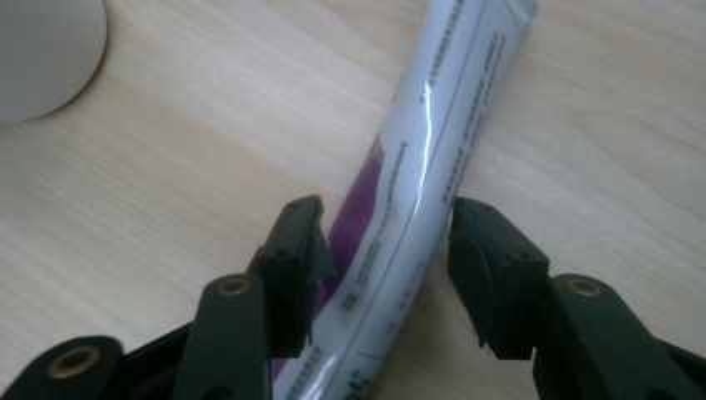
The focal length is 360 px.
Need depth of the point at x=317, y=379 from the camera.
about 0.105m

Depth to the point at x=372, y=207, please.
about 0.110m

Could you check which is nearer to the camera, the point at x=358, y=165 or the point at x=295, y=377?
the point at x=295, y=377

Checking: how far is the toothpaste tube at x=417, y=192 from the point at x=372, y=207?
about 0.014m

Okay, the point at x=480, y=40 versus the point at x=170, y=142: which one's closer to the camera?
the point at x=480, y=40

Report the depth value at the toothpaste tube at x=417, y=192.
about 0.104m

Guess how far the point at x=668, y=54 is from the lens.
about 0.122m

